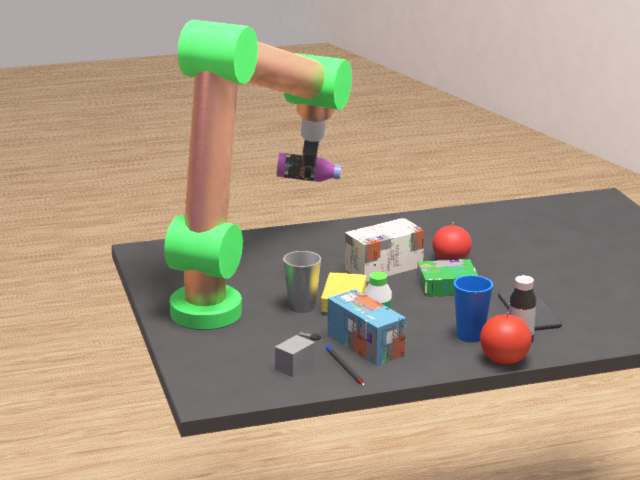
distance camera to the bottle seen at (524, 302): 231 centimeters.
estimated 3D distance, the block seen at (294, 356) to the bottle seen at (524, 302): 40 centimeters.
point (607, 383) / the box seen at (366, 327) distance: 178 centimeters.
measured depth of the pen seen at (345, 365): 226 centimeters.
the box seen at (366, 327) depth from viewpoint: 227 centimeters.
